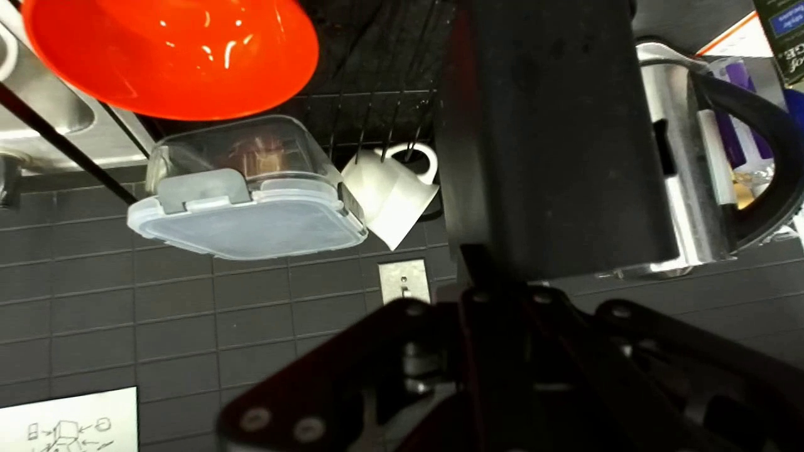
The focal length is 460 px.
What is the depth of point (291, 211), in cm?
32.9
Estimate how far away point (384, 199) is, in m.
0.494
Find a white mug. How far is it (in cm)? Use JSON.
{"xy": [394, 192], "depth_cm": 49.4}
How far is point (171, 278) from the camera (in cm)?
59.8
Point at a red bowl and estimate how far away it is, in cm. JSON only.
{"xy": [188, 60], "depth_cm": 29.3}
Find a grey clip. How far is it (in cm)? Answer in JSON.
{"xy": [218, 182], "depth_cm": 29.2}
